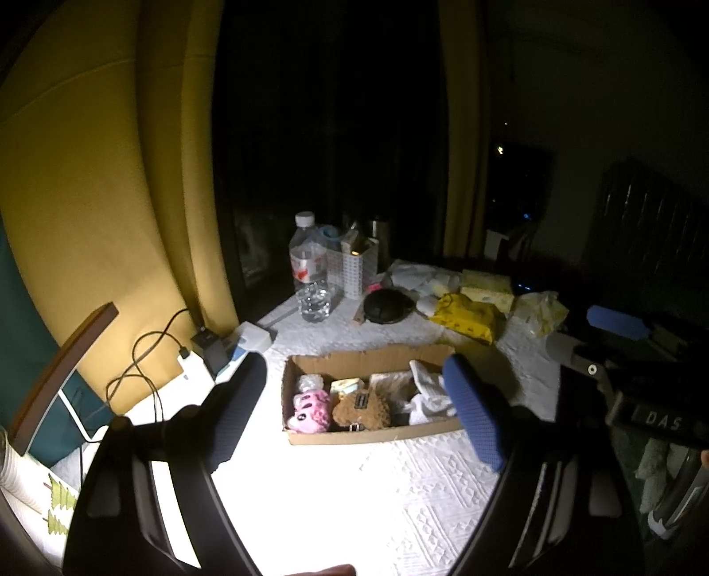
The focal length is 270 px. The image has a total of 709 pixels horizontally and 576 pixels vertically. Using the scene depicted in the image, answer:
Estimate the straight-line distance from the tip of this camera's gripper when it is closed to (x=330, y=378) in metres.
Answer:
0.309

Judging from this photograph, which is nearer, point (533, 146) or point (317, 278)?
point (317, 278)

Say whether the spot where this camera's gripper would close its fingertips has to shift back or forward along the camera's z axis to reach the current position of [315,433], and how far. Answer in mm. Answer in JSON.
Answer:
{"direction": "forward", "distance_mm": 157}

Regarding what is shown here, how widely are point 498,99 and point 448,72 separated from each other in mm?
1310

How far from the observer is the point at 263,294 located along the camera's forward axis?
0.638 m

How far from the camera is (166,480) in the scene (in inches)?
9.42

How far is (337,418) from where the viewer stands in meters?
0.315

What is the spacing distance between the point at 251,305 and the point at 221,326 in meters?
0.153

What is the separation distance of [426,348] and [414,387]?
66mm

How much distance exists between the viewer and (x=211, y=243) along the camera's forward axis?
35.0cm

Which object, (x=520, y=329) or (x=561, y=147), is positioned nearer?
(x=520, y=329)

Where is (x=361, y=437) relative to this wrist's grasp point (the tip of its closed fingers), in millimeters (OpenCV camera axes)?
(12, 155, 174)

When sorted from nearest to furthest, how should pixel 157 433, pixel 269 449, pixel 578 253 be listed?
pixel 157 433 < pixel 269 449 < pixel 578 253

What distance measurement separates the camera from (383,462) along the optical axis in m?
0.311

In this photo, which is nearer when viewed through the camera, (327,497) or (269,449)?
(327,497)

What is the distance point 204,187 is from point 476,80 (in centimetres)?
86.7

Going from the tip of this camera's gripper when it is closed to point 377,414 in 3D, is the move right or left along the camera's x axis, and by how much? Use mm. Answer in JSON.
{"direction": "right", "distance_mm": 31}

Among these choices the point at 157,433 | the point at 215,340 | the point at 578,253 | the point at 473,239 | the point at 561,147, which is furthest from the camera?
the point at 578,253

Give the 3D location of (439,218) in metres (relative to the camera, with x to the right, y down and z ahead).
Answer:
(0.315, -0.244, 0.925)

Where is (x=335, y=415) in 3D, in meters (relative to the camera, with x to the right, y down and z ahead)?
(-0.021, 0.165, 0.319)

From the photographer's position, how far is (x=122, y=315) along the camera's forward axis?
0.870 feet

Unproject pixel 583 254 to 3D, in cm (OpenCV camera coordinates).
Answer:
(185.1, -25.5, 157.8)

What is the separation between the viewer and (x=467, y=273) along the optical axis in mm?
595

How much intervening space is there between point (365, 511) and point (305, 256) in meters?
0.410

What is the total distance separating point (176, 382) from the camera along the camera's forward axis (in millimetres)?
388

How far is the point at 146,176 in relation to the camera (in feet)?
0.752

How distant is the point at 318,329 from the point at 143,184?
41.1cm
